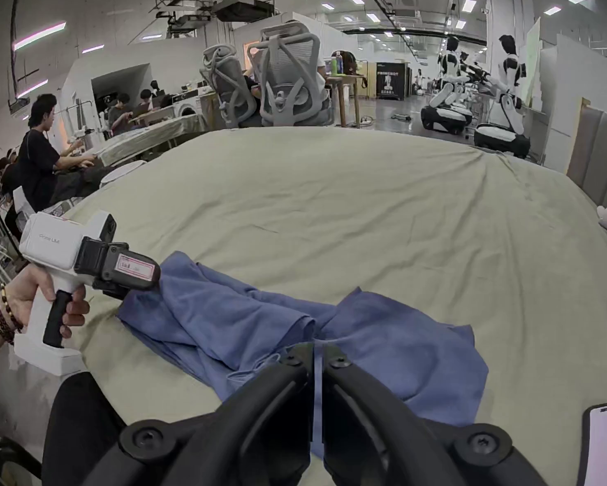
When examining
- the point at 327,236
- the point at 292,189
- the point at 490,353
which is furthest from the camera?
the point at 292,189

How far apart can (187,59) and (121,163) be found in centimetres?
596.8

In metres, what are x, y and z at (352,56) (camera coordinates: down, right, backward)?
(-1.677, 0.404, -1.643)

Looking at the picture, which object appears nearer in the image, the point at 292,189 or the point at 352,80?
the point at 292,189

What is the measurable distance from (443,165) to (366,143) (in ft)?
0.937

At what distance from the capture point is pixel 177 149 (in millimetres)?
1078

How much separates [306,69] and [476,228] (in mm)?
1409

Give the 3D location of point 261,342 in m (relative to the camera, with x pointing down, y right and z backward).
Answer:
(0.085, -0.037, -0.189)

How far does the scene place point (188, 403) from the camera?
18.0 cm

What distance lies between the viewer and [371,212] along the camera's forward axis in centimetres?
40.0

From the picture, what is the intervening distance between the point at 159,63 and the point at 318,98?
6.331 metres

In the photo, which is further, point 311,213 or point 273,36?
point 273,36

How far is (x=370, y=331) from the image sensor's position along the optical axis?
0.180 m

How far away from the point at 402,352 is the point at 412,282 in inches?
5.33

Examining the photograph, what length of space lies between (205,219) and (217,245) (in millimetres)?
102

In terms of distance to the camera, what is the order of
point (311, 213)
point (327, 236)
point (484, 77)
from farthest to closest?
point (484, 77)
point (311, 213)
point (327, 236)

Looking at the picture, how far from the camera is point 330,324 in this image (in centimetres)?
19.6

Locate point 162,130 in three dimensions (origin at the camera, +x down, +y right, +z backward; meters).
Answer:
(-0.993, -1.275, -1.709)

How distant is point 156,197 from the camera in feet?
1.869

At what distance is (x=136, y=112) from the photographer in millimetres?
2684

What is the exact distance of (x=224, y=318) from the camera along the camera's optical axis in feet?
0.706

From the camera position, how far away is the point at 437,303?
24.2 cm

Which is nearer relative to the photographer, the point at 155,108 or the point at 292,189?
the point at 292,189
